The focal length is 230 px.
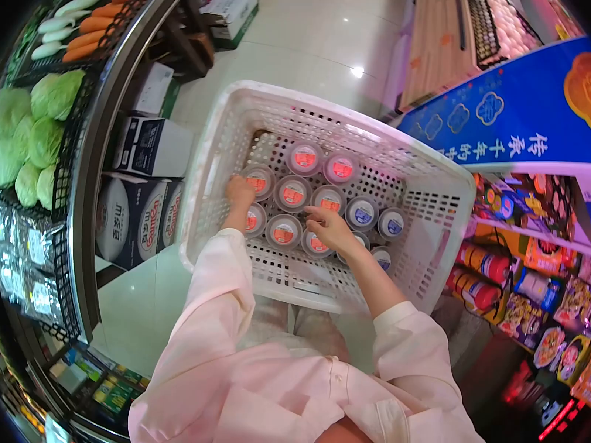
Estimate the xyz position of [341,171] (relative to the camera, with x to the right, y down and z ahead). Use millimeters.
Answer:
(117, -132, 572)

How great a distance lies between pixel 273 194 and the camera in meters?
0.598

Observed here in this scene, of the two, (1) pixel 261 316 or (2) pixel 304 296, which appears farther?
(1) pixel 261 316

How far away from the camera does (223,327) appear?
0.722 feet

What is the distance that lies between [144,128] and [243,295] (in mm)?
882

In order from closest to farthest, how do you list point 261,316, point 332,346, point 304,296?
1. point 304,296
2. point 332,346
3. point 261,316

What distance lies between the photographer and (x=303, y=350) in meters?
0.427

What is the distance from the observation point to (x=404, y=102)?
2.643 ft

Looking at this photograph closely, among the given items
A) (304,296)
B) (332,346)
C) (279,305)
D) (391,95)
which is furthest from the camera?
(391,95)

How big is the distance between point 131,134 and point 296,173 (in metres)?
0.767

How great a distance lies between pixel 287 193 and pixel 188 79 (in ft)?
3.395

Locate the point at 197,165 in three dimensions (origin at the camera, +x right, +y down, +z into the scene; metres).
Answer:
(-0.171, -0.098, 0.362)

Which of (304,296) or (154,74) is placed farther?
(154,74)

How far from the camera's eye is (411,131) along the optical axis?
740 mm

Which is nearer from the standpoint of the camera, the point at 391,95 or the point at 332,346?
the point at 332,346

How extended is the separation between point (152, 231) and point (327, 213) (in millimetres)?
845

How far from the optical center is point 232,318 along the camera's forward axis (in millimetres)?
252

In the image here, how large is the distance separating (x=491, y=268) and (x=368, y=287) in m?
0.899

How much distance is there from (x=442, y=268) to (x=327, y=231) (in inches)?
11.28

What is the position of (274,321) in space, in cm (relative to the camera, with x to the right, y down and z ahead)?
(-6.2, 29.5, 62.5)

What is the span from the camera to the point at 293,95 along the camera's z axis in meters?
0.348

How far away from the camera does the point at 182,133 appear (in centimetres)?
98.9

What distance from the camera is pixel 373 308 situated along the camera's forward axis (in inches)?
13.80
